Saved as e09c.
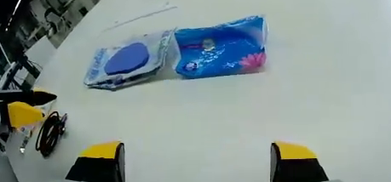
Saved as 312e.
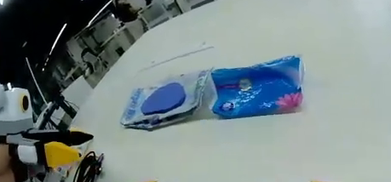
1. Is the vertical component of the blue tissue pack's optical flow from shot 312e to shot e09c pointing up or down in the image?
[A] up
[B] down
[A] up
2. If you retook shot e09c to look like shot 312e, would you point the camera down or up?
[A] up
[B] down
[A] up
